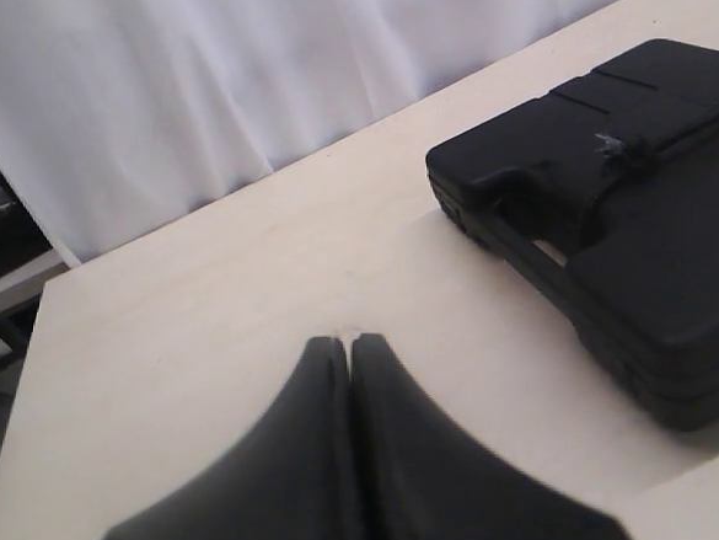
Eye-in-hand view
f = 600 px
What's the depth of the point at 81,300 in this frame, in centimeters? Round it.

58 cm

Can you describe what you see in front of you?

I see a black case with a handle lying on a pale tabletop, with a white curtain behind it and my dark gripper fingers in the foreground.

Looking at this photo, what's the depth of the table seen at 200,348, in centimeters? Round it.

46 cm

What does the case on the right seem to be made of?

It seems to be made of hard plastic.

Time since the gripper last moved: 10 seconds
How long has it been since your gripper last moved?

10 seconds

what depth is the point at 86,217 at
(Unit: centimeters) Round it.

63 cm

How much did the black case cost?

I can't tell the price of the case from this photo.

